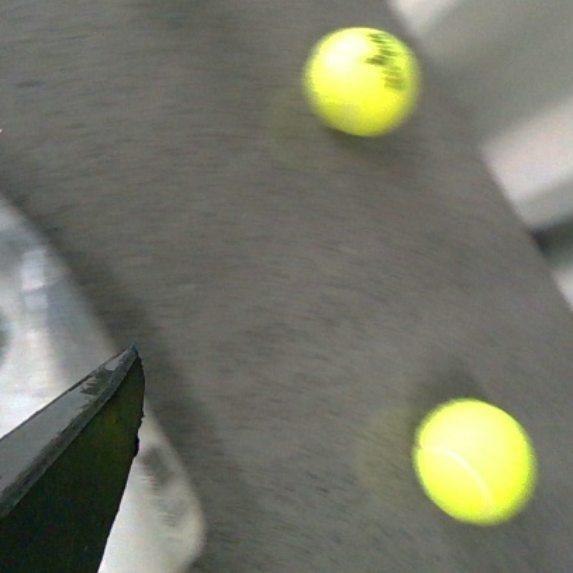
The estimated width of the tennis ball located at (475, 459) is 6.7 centimetres.
